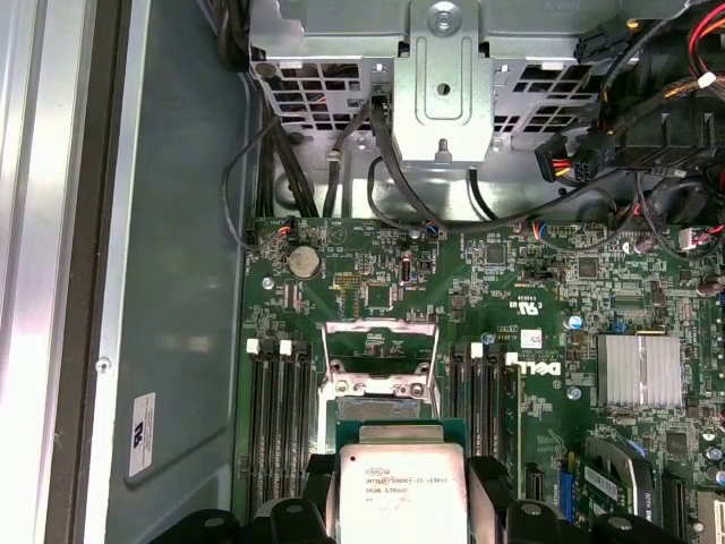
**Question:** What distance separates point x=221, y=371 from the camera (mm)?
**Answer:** 264 millimetres

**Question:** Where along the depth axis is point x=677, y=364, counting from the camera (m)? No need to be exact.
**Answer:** 0.26 metres

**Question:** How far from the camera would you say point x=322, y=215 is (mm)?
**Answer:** 308 millimetres

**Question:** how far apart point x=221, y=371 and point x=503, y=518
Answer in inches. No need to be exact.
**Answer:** 8 inches

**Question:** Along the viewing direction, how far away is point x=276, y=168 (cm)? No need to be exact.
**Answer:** 32 centimetres

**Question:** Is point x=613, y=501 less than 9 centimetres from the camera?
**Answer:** no

